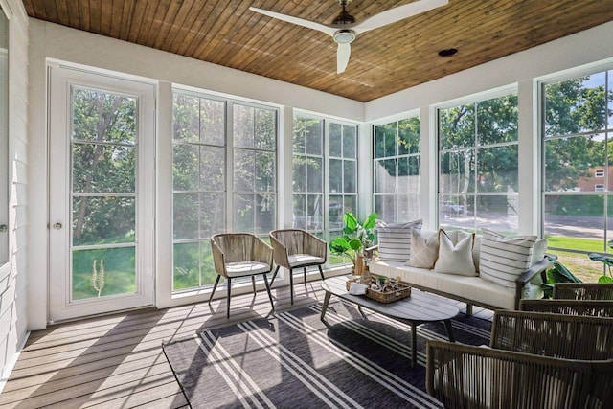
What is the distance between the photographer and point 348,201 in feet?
19.3

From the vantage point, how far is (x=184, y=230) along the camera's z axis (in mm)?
4141

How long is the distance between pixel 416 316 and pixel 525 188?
7.85 ft

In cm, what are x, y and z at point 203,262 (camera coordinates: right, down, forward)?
(-136, 77, 427)

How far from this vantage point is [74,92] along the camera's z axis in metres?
3.52

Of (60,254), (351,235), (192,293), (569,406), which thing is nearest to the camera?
(569,406)

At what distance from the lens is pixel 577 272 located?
3.58m

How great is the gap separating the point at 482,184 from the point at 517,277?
1761 millimetres

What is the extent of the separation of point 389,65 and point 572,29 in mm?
1892

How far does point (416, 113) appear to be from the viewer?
5203 millimetres

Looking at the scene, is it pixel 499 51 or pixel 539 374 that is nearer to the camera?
pixel 539 374

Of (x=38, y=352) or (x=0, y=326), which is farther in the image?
(x=38, y=352)

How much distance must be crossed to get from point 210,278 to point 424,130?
381 cm

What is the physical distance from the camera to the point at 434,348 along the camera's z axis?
4.78 feet

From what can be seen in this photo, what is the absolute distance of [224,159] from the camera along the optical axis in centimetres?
446

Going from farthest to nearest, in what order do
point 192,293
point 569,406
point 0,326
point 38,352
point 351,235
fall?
1. point 351,235
2. point 192,293
3. point 38,352
4. point 0,326
5. point 569,406

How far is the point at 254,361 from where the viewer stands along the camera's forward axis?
2.62m

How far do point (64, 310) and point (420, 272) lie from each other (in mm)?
3893

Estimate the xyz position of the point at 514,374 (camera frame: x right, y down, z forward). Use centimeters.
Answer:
(79, 65, 123)

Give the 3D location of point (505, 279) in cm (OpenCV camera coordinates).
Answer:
(186, 70, 303)

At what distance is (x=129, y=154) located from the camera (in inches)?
150

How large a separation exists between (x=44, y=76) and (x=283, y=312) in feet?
11.4
